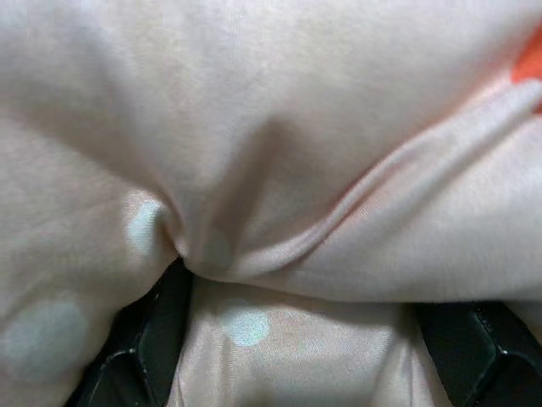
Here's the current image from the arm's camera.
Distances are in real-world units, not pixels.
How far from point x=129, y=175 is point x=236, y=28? roughly 3.1 centimetres
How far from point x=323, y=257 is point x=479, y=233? roughly 2.7 centimetres
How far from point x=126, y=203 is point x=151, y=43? roughly 2.8 centimetres
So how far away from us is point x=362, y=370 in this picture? Somewhere near 9.2 centimetres.
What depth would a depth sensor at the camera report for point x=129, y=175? Roughly 6.1 centimetres.
